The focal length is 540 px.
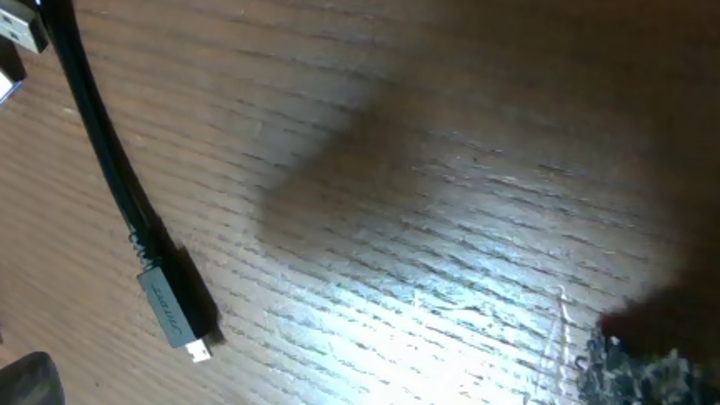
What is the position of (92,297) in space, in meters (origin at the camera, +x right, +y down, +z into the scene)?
(-0.077, 0.027, 0.150)

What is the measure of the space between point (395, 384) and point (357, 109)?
5.9cm

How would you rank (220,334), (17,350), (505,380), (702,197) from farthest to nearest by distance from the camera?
(17,350) > (220,334) > (505,380) > (702,197)

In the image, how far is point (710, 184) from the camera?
0.084 meters

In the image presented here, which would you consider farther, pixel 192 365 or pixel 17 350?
pixel 17 350

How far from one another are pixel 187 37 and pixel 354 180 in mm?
47

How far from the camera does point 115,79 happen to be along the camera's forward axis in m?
0.123

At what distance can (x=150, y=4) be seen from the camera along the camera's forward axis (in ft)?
0.371

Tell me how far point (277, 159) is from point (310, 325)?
38mm

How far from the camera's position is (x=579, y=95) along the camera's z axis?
8.7 cm

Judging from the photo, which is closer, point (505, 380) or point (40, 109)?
point (505, 380)

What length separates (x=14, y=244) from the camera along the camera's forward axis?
159 mm

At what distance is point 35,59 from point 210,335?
0.084 metres

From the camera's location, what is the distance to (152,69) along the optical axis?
118mm

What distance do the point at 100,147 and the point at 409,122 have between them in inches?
3.03

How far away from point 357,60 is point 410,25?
1.1cm

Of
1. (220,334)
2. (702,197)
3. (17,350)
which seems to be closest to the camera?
(702,197)

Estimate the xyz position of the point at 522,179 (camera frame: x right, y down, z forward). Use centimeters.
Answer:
(2.7, -0.4, 9.4)

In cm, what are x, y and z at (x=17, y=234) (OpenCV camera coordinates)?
(-10.5, 1.0, 15.6)

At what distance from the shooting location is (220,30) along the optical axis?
4.25 inches

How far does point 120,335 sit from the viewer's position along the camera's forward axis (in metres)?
0.150

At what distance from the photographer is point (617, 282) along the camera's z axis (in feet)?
0.303
